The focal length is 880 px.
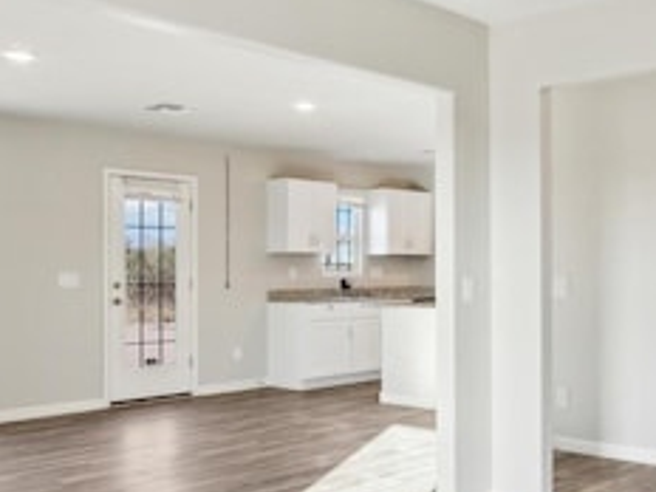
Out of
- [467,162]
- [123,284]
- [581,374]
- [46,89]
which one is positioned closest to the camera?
[467,162]

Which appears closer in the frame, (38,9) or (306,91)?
(38,9)

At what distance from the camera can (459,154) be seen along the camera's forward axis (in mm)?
4433

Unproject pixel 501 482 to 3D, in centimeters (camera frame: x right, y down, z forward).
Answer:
(93, 125, 449)

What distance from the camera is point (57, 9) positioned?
15.0 ft

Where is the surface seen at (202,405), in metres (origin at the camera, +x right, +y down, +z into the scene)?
(-1.12, 1.50, 8.44)

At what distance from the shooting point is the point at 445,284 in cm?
439

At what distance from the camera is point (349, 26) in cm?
393

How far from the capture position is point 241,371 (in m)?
9.48

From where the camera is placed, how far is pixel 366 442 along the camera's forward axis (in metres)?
6.37

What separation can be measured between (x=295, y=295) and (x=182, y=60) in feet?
15.1

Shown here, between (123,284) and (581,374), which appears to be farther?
(123,284)

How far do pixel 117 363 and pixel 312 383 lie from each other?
1.98m

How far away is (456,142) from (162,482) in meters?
2.73

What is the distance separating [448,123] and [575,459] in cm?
244

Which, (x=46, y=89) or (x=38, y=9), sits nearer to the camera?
(x=38, y=9)

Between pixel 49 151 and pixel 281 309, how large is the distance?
9.23 ft

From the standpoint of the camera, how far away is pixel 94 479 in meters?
5.60

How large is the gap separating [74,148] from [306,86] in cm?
295

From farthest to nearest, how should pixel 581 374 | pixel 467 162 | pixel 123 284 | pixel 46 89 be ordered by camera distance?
pixel 123 284 > pixel 46 89 > pixel 581 374 > pixel 467 162

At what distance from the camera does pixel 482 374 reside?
4494 mm

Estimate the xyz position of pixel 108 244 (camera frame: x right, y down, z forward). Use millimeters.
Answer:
(-1961, 2, 8562)

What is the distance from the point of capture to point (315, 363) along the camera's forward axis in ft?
30.6
